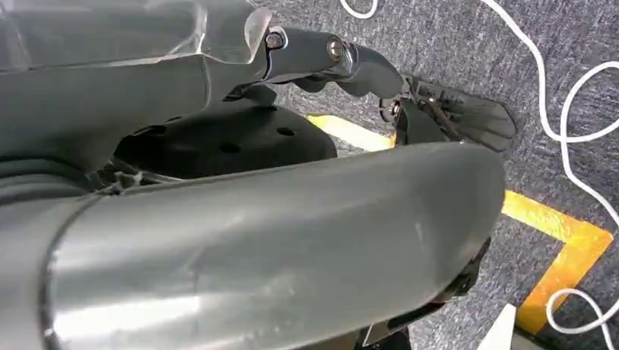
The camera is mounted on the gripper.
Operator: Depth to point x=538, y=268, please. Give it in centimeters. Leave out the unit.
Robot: 56.7
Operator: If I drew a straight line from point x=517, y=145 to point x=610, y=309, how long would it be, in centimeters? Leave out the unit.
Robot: 30.9
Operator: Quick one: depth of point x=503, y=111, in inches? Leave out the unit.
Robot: 20.5
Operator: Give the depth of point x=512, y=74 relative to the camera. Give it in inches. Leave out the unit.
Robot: 19.9
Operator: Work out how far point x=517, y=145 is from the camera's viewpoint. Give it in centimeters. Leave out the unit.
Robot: 53.0
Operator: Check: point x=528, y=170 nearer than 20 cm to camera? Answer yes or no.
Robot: no
